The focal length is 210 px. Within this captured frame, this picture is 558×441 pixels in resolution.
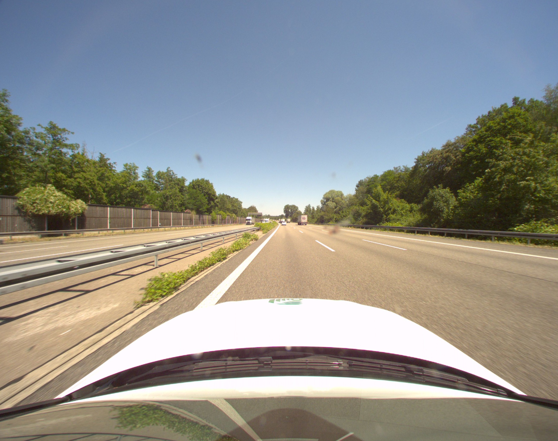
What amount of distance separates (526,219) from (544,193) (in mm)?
2078

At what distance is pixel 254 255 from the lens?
955 cm

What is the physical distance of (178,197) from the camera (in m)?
54.9

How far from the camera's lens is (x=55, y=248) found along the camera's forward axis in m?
12.9

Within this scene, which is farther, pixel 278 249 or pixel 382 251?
pixel 278 249

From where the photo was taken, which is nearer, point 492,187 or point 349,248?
point 349,248

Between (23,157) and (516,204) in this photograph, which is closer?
(516,204)

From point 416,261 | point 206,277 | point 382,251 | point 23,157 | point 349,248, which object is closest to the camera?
point 206,277

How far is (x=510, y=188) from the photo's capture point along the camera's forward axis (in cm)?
1499

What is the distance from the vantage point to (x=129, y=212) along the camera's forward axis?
32.2 m

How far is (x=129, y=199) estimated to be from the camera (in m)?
33.3

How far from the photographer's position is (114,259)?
5059mm

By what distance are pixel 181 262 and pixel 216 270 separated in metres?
2.18

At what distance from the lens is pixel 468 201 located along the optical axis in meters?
19.2

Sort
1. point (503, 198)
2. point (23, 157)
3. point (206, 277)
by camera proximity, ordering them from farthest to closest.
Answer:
point (23, 157), point (503, 198), point (206, 277)

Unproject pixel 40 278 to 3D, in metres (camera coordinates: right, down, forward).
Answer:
(-4.02, 0.97, 3.46)

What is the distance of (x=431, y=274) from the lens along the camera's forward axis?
19.0 feet

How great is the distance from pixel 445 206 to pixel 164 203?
50.0m

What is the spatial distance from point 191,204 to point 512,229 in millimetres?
59689

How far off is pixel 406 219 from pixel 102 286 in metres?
36.8

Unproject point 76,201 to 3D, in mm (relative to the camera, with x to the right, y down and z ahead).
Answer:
(-24255, -2085, 24588)

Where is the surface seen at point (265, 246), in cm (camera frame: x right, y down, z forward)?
(-105, 166, 1281)

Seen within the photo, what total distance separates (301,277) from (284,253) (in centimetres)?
462
